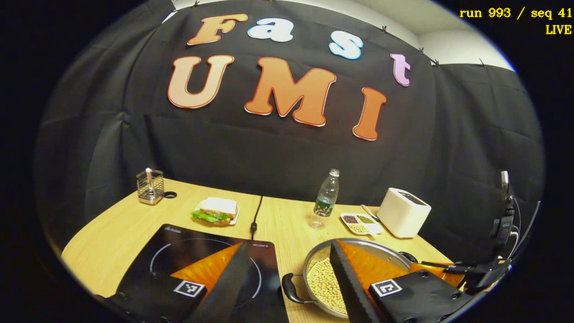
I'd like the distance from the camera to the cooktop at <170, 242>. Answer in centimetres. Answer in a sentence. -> The picture puts the cooktop at <170, 242> at a depth of 25.5 centimetres.
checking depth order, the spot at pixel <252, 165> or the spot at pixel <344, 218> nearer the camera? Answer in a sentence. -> In the depth comparison of the spot at pixel <252, 165> and the spot at pixel <344, 218>, the closer one is the spot at pixel <344, 218>.
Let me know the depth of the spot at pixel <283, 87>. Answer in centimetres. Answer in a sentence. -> Looking through the camera, the spot at pixel <283, 87> is about 66.8 centimetres away.
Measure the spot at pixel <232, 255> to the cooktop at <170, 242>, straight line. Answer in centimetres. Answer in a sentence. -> The straight-line distance between the spot at pixel <232, 255> and the cooktop at <170, 242> is 27.2 centimetres.
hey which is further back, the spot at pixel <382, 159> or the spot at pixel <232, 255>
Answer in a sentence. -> Of the spot at pixel <382, 159> and the spot at pixel <232, 255>, the more remote from the camera is the spot at pixel <382, 159>.
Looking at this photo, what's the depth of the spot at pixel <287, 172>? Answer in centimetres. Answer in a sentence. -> The distance between the camera and the spot at pixel <287, 172> comes out to 75.1 centimetres.
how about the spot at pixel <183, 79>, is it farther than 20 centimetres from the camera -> Yes
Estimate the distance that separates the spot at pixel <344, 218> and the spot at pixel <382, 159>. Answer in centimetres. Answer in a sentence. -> distance from the spot at pixel <344, 218> to the spot at pixel <382, 159> is roughly 44.2 centimetres
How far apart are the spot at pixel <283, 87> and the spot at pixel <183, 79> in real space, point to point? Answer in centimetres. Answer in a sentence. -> The 3D distance between the spot at pixel <283, 87> and the spot at pixel <183, 79> comes to 47.3 centimetres.
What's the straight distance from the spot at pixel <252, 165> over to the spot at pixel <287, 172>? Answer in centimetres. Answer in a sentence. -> Measured point to point, the spot at pixel <252, 165> and the spot at pixel <287, 172> are 15.7 centimetres apart.
